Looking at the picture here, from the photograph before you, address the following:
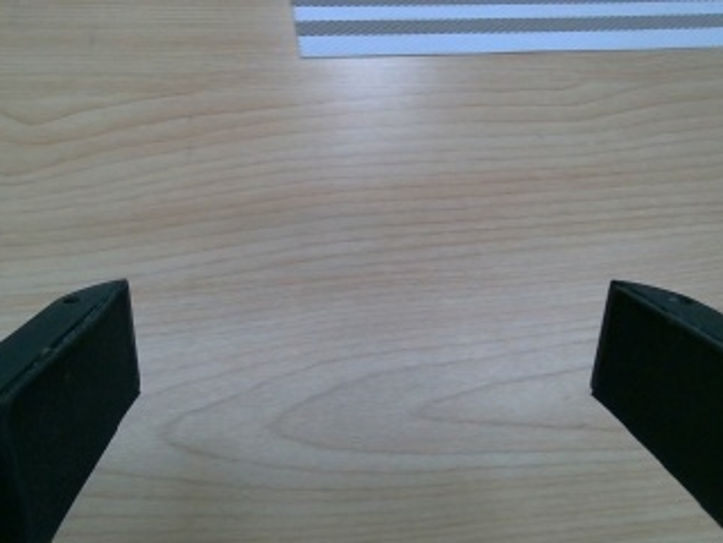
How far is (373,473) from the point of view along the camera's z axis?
4.90 inches

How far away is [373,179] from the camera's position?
17.5 centimetres

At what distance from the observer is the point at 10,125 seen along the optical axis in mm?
168

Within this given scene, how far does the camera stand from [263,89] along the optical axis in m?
0.193

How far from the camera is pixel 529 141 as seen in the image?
194 millimetres

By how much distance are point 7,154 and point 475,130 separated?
17.1 centimetres

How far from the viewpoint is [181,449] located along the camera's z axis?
12.1cm

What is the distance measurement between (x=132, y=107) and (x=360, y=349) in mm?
127

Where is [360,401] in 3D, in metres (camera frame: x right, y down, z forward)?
(-0.001, 0.035, 0.133)

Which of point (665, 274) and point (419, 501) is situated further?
point (665, 274)

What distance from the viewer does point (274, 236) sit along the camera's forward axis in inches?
6.19

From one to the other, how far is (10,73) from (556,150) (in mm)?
215

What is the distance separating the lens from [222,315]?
0.141 metres

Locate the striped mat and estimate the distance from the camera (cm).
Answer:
(545,30), 23.5 cm

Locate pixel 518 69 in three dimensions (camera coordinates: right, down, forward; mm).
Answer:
(67, -87, 217)

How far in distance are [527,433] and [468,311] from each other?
38 mm

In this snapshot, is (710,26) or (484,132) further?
(710,26)

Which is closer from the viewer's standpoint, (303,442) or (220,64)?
(303,442)
